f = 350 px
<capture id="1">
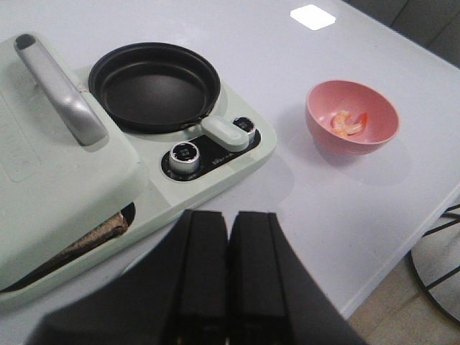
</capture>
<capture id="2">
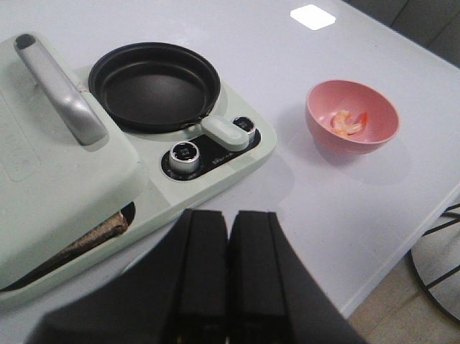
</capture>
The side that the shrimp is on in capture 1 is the right.
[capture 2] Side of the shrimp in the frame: right.
